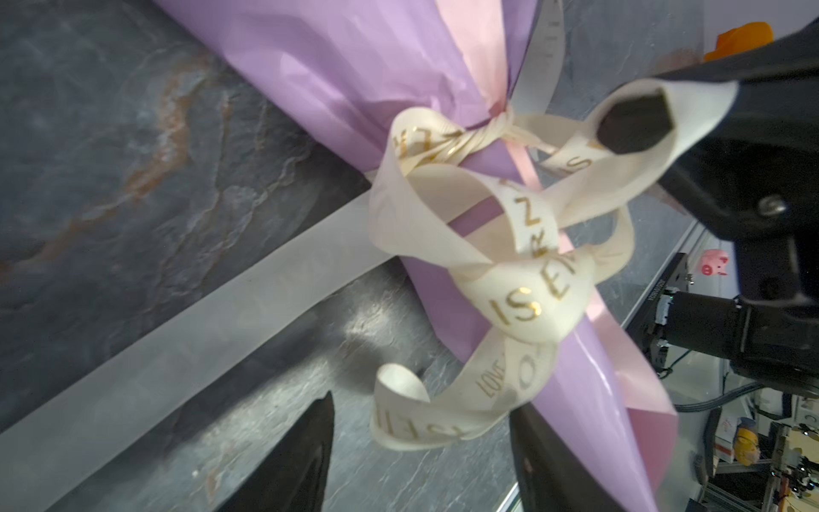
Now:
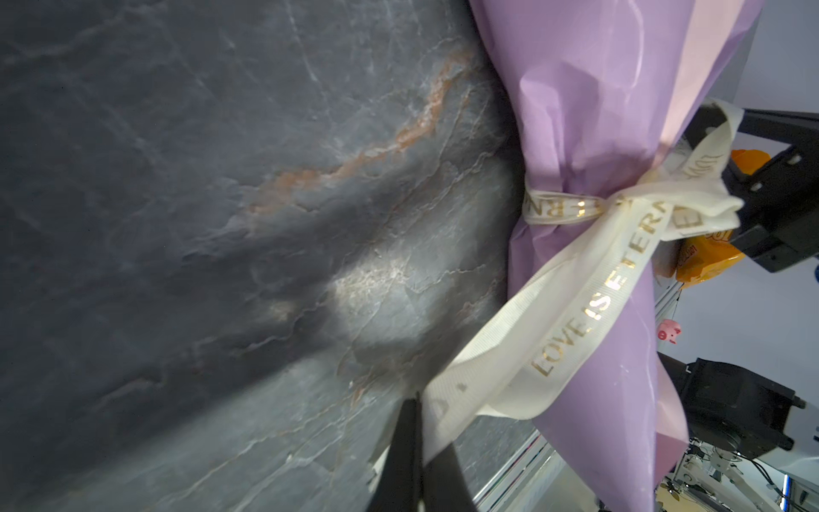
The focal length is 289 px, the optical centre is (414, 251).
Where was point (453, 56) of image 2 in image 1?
[179, 68]
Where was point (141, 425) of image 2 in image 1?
out of view
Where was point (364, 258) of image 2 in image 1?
[143, 332]
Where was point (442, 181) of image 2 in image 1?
[233, 210]
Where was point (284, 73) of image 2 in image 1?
out of view
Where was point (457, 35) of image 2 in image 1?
[171, 43]
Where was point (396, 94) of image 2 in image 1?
[100, 138]
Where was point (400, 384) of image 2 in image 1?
hidden
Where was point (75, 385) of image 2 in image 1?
out of view
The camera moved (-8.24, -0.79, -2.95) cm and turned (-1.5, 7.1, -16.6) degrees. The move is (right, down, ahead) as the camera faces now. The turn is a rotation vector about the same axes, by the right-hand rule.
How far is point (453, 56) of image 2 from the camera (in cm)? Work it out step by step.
In image 1: (179, 68)
Lens distortion: small, but non-square pixels can throw off triangulation
Depth ≈ 11.1 cm
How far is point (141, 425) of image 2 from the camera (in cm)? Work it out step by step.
In image 1: out of view, so can't triangulate
Depth ≈ 8.1 cm
